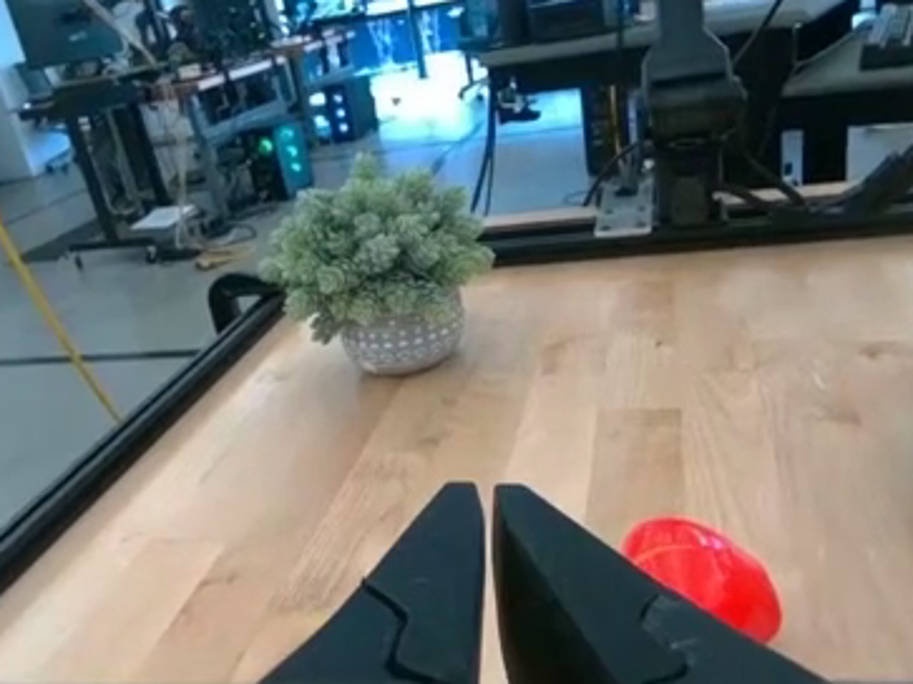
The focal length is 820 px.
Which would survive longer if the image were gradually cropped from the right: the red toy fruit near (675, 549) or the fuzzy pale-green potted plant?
the fuzzy pale-green potted plant
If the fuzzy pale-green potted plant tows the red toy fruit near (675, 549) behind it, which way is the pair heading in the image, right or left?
left
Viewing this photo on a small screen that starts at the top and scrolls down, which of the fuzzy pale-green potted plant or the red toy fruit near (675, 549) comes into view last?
the red toy fruit
